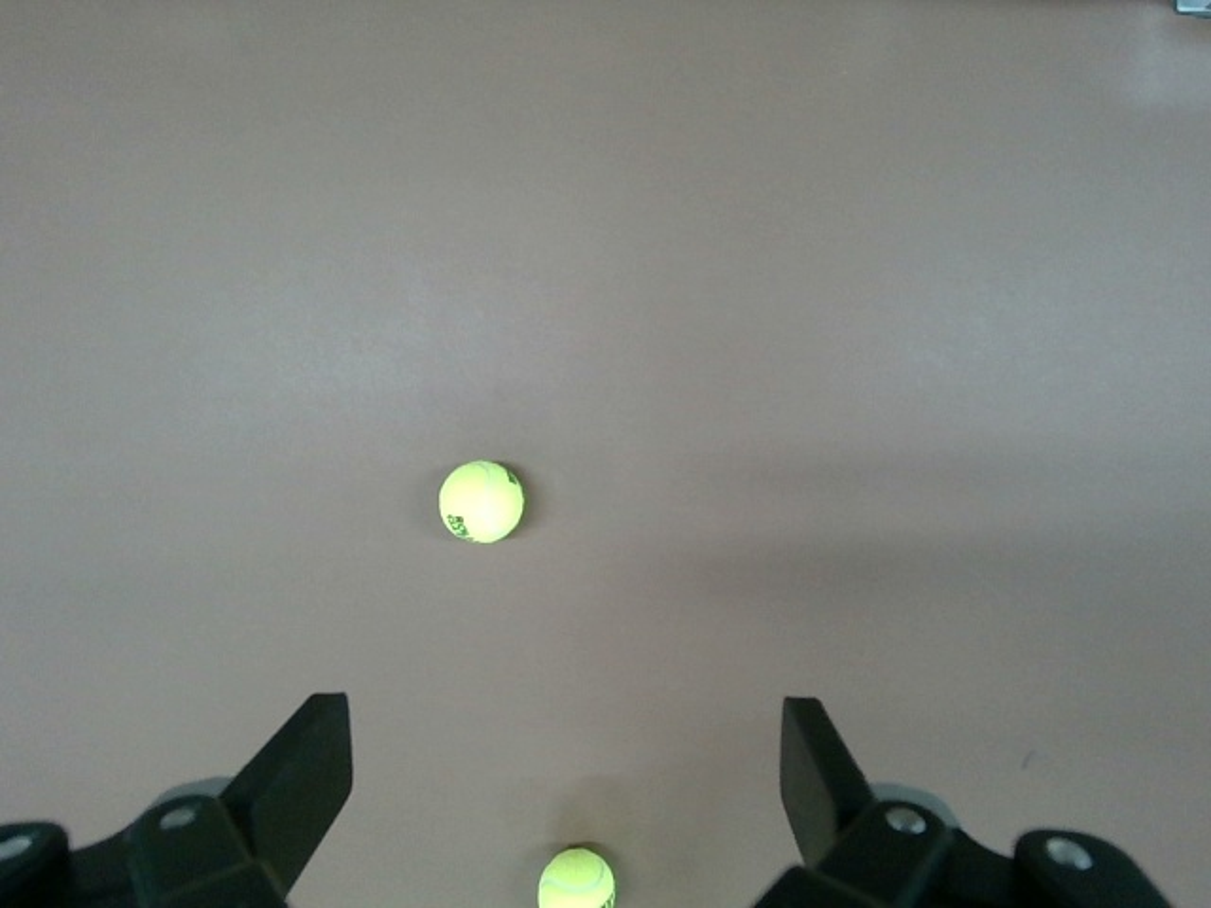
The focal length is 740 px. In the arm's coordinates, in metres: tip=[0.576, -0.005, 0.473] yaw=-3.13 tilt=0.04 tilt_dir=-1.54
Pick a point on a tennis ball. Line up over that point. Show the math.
Tennis ball: pixel (481, 500)
Going straight down, the gripper lands at: (601, 507)
Gap right in the image: about -0.094 m
Gap up in the image: about 0.014 m
Image right, in the arm's axes = (cos(yaw), sin(yaw)) = (cos(-3.13), sin(-3.13)) = (-1.000, -0.012)
Image up, in the arm's axes = (-sin(yaw), cos(yaw)) = (0.012, -1.000)
Move = gap right * image right + gap up * image up = -0.094 * (-1.000, -0.012) + 0.014 * (0.012, -1.000) = (0.094, -0.013) m
Goal = tip + move = (0.576, -0.005) + (0.094, -0.013) = (0.670, -0.018) m
Distance to move = sqrt(0.094^2 + (-0.013)^2) = 0.095 m
Already lined up (within 0.02 m)? 0.095 >= 0.02, so no
